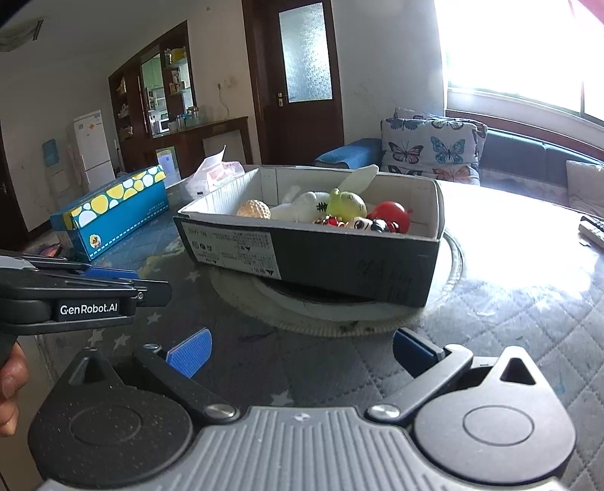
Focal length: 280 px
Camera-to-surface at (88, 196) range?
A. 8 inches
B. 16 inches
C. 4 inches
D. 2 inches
B.
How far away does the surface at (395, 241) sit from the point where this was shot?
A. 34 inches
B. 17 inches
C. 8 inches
C.
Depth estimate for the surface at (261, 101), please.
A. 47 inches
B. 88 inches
B.
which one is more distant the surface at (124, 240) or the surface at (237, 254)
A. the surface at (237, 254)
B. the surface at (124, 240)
B.
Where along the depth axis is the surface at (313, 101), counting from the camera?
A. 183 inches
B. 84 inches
B.
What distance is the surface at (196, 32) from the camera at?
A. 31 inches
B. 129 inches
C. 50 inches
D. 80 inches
D.
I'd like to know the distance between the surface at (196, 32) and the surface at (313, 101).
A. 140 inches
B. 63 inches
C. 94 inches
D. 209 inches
B.
